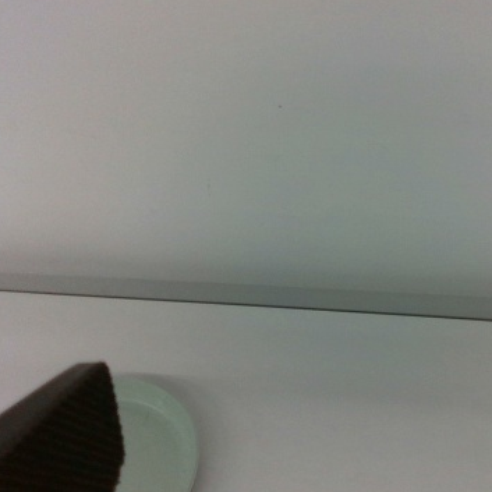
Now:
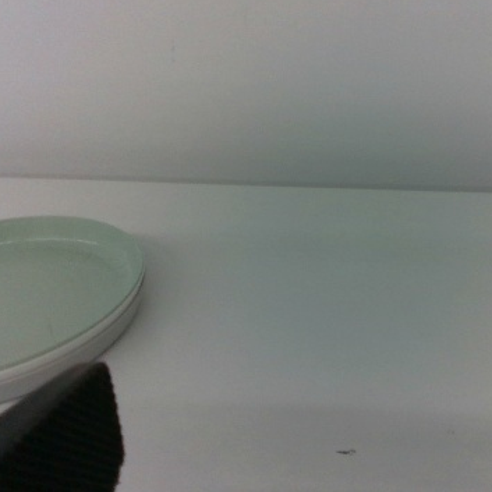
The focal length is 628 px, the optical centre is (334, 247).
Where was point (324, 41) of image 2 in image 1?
[347, 184]
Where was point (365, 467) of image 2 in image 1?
out of view
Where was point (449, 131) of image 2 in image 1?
[463, 256]
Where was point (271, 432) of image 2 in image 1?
out of view
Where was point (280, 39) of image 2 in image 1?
[306, 183]
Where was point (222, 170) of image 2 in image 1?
[254, 279]
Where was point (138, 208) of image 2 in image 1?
[182, 339]
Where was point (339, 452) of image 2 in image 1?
out of view
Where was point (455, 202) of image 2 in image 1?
[467, 330]
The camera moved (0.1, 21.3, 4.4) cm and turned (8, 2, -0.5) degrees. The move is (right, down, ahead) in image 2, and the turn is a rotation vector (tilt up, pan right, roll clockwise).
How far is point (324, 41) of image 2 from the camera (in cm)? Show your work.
Match in image 1: (347, 184)
Lens distortion: small
Corrected for the turn = (347, 184) rotated by (-8, -2, 0.5) degrees = (325, 272)
Parallax in y = 272 - 41 = 231 px
Pixels from centre = 272 - 247 = 25 px
Depth = (focal length × move down - pixels from centre × move ahead) / parallax = (628 × 21.3 - 25 × 4.4) / 231 = (13376.4 - 110) / 231 = 13266.4 / 231 = 57.4 cm
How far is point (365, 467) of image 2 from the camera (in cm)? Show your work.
Match in image 1: out of view, so can't triangulate
Depth by eye ≈ 32.1 cm
